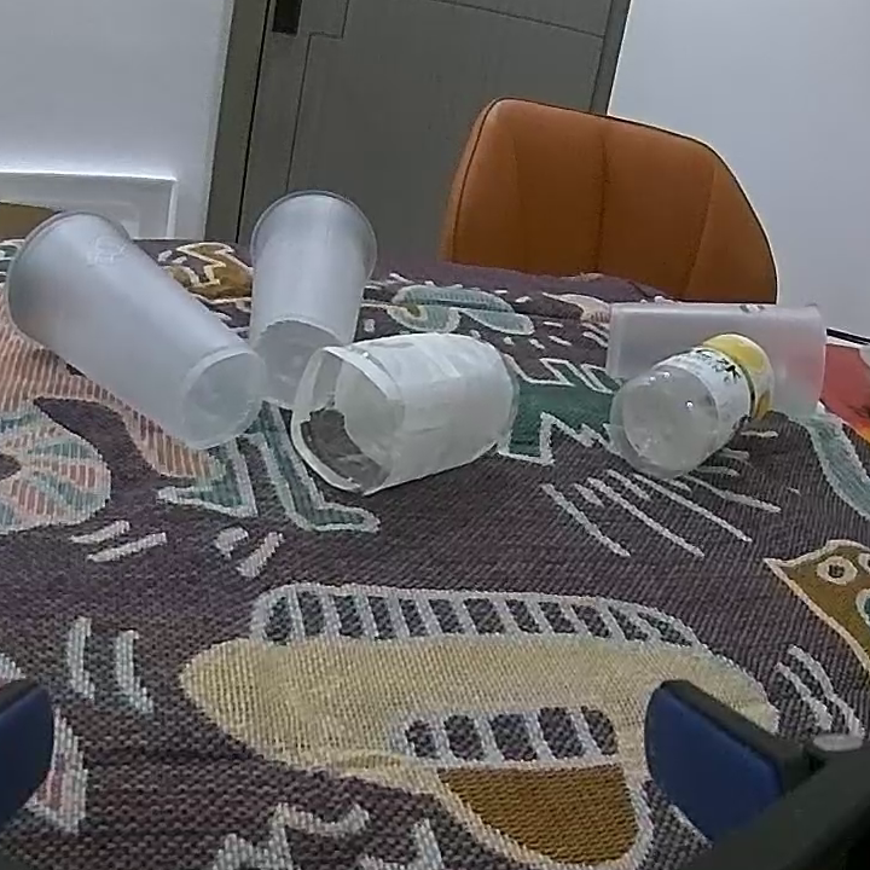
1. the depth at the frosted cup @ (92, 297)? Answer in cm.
Looks like 44.4 cm.
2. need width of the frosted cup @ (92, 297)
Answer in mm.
Close to 66 mm.
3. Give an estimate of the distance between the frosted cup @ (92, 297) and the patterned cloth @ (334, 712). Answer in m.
0.260 m
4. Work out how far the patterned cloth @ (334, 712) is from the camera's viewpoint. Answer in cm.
The patterned cloth @ (334, 712) sits about 29.5 cm away.
